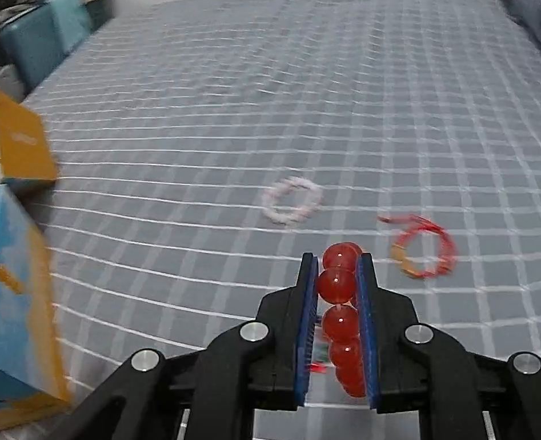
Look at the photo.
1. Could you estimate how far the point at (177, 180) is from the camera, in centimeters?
48.6 cm from the camera.
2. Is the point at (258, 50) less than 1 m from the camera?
yes
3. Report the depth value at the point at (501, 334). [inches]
Around 10.0 in.
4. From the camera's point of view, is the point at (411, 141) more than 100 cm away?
no
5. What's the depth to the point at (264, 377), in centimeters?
That's 7.5 cm.
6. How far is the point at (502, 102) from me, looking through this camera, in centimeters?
50.2 cm, roughly.
